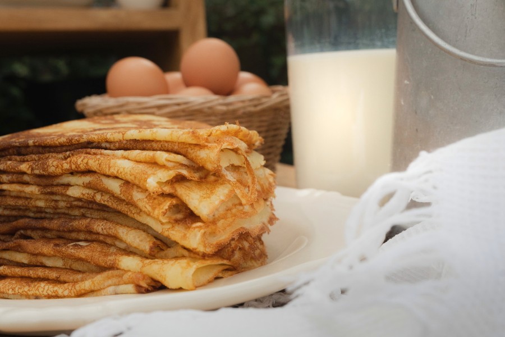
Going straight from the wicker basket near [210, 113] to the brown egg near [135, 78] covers 93 millimetres.
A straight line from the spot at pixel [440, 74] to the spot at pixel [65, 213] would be 263 millimetres long.
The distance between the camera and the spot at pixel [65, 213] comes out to 530 millimetres.
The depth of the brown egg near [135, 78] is 746 millimetres.
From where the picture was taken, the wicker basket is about 698 millimetres away.
